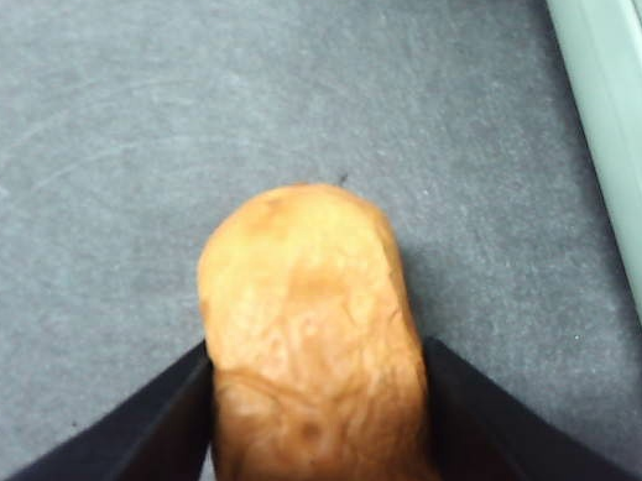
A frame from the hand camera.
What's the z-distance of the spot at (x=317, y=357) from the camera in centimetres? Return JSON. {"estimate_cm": 9.9}
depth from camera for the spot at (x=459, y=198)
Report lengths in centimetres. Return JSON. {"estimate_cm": 17.4}
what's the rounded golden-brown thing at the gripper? Looks like a bread roll
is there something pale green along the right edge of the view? Yes, a pale green strip runs down the upper right edge.
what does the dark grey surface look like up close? It's speckled, with some faint light curved scuff lines on it.
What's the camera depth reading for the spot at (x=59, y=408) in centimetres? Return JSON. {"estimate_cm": 14.8}
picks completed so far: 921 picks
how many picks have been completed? 921 picks
